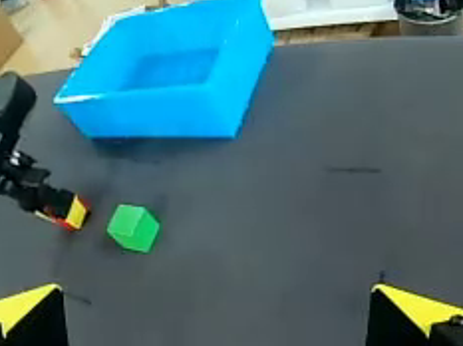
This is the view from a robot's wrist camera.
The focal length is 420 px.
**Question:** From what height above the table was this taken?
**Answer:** 274 mm.

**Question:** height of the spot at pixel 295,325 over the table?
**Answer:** 0 mm.

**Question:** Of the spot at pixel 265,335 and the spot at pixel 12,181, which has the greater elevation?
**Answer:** The spot at pixel 12,181.

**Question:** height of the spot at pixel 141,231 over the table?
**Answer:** 18 mm.

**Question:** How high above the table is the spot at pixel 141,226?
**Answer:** 21 mm.

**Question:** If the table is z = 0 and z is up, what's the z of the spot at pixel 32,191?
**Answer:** 87 mm.

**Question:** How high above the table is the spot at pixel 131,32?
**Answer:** 51 mm.

